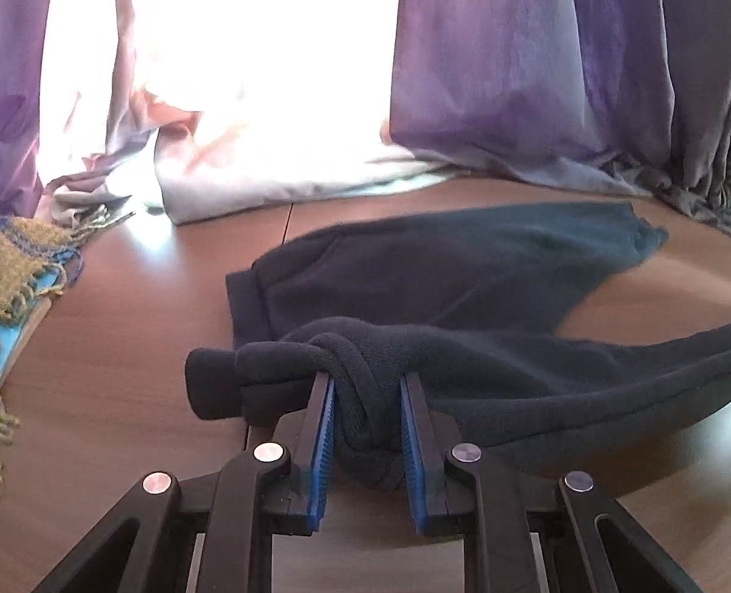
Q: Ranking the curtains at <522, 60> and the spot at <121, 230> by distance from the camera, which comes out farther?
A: the spot at <121, 230>
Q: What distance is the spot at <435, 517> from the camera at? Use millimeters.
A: 65mm
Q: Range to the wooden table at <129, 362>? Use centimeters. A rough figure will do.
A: 27cm
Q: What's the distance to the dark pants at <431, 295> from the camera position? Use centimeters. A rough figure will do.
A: 29cm
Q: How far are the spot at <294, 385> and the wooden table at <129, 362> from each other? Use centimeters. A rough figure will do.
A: 22cm
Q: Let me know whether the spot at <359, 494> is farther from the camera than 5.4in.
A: yes
